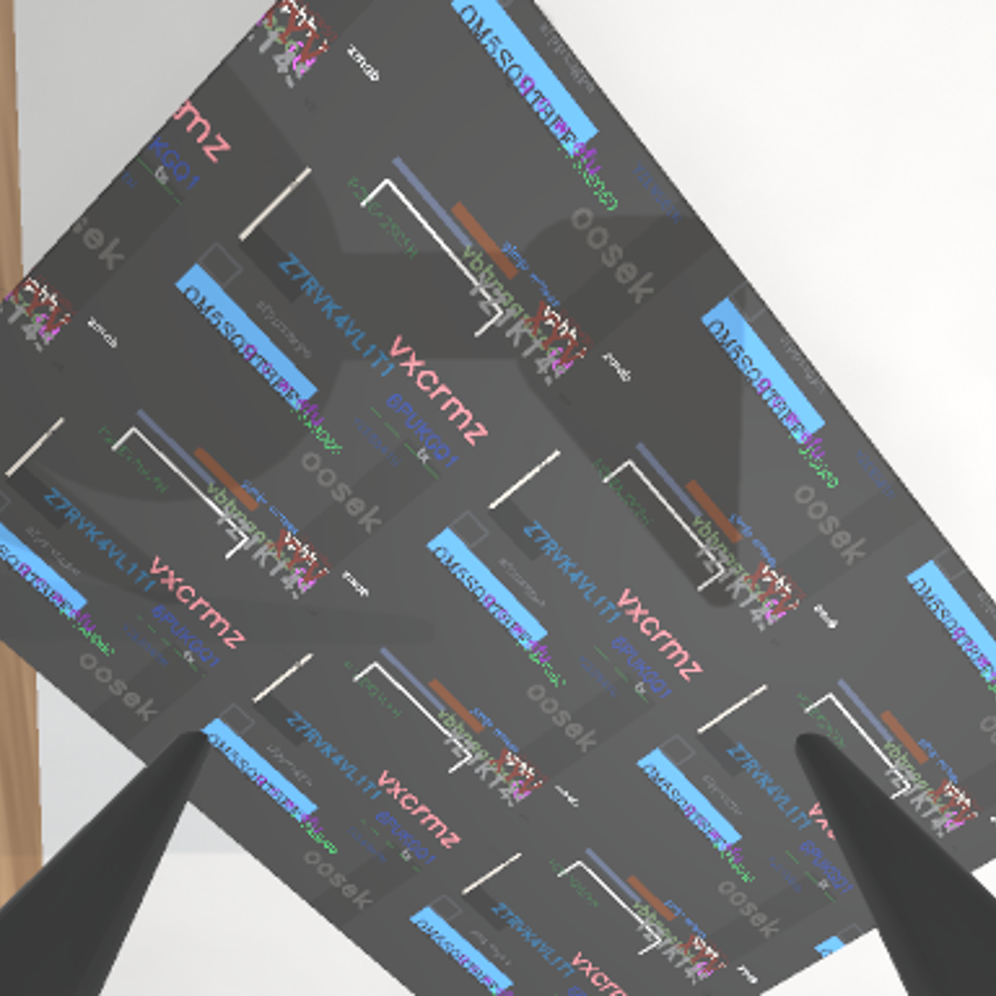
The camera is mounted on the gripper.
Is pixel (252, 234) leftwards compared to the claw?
yes
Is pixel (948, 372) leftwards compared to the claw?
no
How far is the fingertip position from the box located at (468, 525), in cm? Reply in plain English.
Distance from the claw tips to the box located at (468, 525) is estimated at 4.1 cm.
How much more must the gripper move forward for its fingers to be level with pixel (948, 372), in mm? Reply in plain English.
Counting only the direction the gripper points, pixel (948, 372) is ahead of the jaw tips by 123 mm.
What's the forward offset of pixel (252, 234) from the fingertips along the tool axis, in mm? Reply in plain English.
The gripper's remaining advance to be level with pixel (252, 234) is 33 mm.
